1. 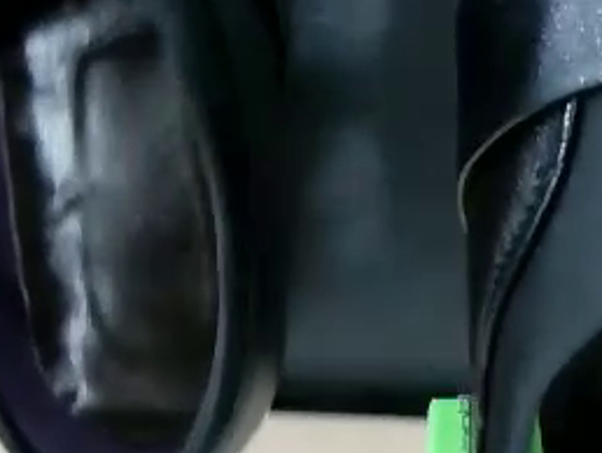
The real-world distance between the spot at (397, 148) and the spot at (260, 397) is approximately 8.2cm.
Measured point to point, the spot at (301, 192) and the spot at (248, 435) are 7.7cm apart.
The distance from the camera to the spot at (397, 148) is 21.6cm.
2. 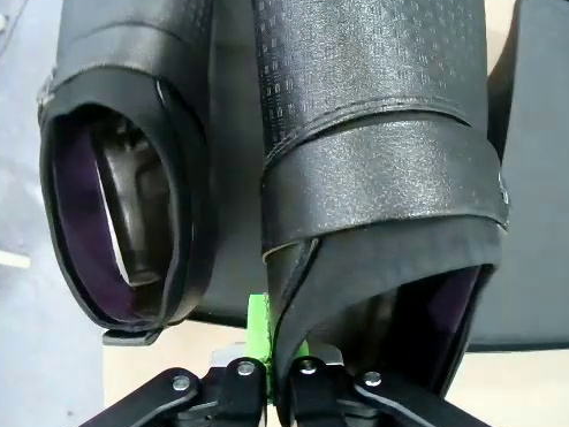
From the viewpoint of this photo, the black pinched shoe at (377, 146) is 9.1cm away.
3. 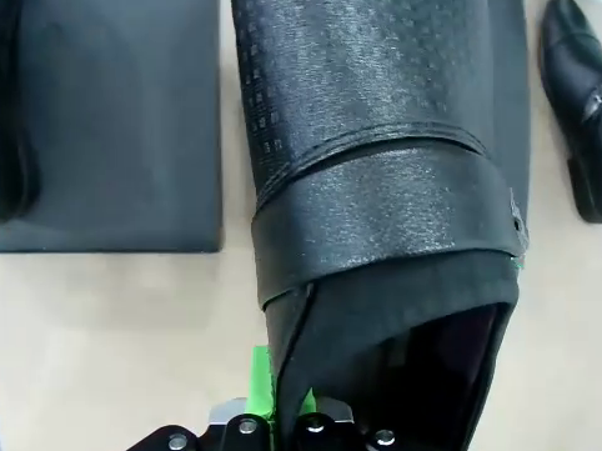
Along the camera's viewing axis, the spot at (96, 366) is 35.3cm out.
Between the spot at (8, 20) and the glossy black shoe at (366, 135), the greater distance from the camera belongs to the spot at (8, 20).
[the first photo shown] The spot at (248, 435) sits 16.6cm from the camera.
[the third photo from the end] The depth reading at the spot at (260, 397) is 16.3cm.
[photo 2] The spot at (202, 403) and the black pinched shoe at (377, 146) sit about 7.6cm from each other.
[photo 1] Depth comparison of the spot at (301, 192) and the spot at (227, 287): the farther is the spot at (301, 192).
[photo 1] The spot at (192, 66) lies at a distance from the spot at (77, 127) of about 7.6cm.
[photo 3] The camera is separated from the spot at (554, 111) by 43.2cm.
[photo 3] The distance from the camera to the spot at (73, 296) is 35.5cm.
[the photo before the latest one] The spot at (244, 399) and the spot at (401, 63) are 9.0cm apart.
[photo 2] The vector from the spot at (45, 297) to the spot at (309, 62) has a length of 139.6cm.
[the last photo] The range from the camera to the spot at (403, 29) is 9.7cm.
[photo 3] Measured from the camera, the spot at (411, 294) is 8.7cm away.
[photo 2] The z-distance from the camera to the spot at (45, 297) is 120.2cm.
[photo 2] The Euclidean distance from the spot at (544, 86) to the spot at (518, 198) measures 7.4cm.
